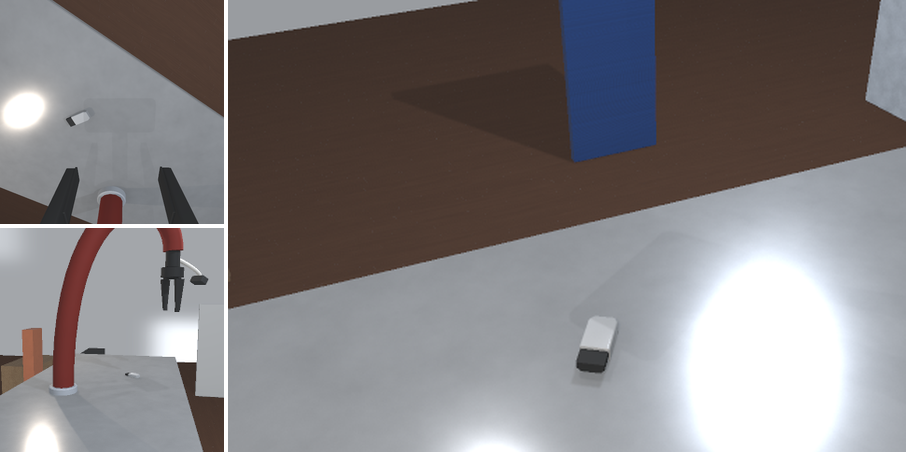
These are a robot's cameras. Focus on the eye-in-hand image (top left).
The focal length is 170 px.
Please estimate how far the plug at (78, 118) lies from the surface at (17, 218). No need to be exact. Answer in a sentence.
A straight line from the plug at (78, 118) to the surface at (17, 218) would be 97 inches long.
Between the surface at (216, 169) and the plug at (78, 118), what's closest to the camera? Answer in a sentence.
Comparing the surface at (216, 169) and the plug at (78, 118), the smaller distance from the camera belongs to the plug at (78, 118).
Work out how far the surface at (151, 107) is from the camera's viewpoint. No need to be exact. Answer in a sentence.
Relative to the camera, the surface at (151, 107) sits at a depth of 15 inches.
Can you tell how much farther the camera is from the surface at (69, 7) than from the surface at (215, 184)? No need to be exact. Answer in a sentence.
From the camera, the surface at (69, 7) is more distant than the surface at (215, 184) by 22 inches.
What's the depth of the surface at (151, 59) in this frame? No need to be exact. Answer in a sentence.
In this image, the depth of the surface at (151, 59) is roughly 45 inches.
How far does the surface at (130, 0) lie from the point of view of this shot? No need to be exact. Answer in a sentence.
Measured from the camera, the surface at (130, 0) is 40 inches away.
